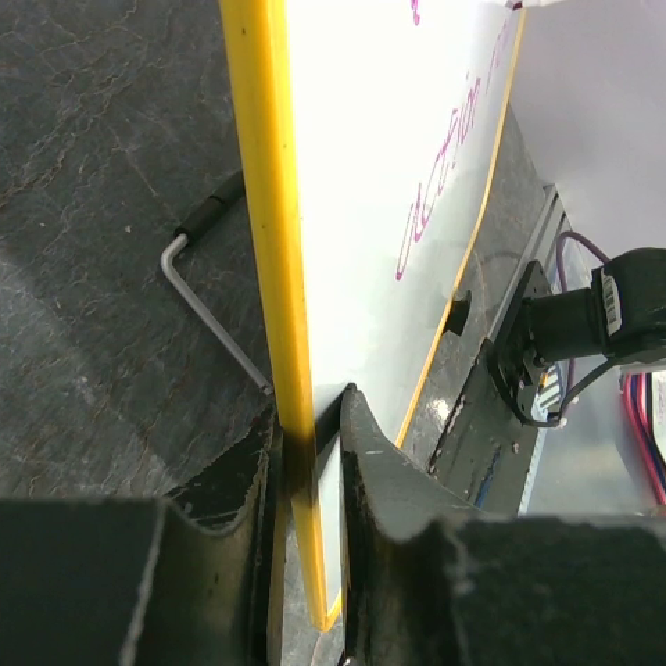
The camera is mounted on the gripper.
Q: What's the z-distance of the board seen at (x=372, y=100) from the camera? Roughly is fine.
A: 10 centimetres
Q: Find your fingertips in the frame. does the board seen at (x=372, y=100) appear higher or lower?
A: higher
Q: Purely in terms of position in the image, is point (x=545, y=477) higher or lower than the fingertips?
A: lower
